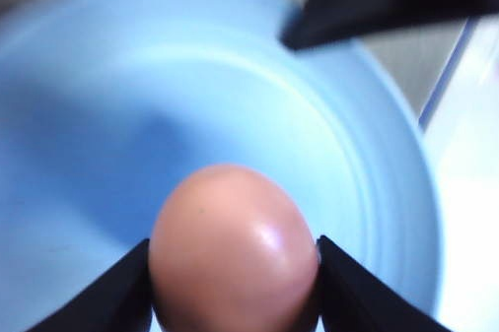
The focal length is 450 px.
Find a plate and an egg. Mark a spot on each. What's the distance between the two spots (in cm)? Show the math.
Plate: pixel (129, 80), depth ~ 20.6 cm
Egg: pixel (233, 252), depth ~ 9.8 cm
Gap across the image ~ 7.2 cm
Depth gap = 20.6 - 9.8 = 10.8 cm
Distance = sqrt(gap across the image**2 + depth gap**2) = sqrt(7.2**2 + 10.8**2) = 13.0 cm
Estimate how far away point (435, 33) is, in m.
0.315
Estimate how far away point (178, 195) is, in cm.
11.2
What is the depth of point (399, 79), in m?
0.300
